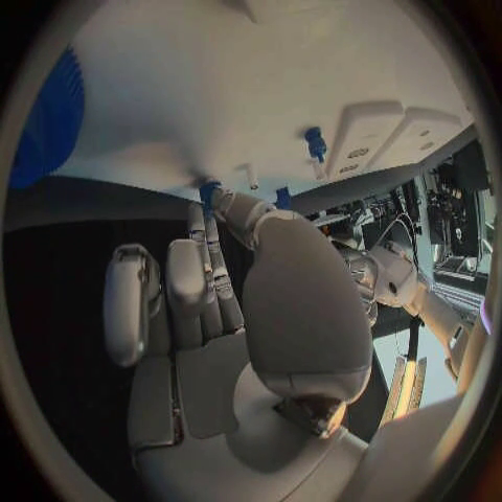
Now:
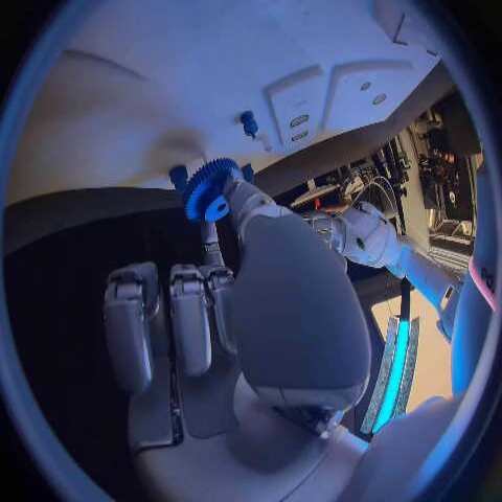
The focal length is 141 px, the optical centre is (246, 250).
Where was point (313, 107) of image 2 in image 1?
[376, 143]
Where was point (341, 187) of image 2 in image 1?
[351, 218]
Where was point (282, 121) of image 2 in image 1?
[344, 150]
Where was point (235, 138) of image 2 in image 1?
[289, 156]
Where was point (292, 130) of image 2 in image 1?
[347, 160]
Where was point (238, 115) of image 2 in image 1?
[305, 130]
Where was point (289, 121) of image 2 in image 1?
[349, 151]
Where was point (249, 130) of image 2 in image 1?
[316, 150]
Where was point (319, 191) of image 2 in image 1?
[328, 220]
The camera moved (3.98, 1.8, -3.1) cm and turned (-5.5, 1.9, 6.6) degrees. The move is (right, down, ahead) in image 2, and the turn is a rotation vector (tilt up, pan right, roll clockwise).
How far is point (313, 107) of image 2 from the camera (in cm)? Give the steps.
Same point in image 1: (376, 143)
Lens distortion: too large to triangulate
Depth ~ 11.2 cm
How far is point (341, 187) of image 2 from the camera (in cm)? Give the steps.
Same point in image 1: (351, 218)
Lens distortion: too large to triangulate
Depth ~ 124.2 cm
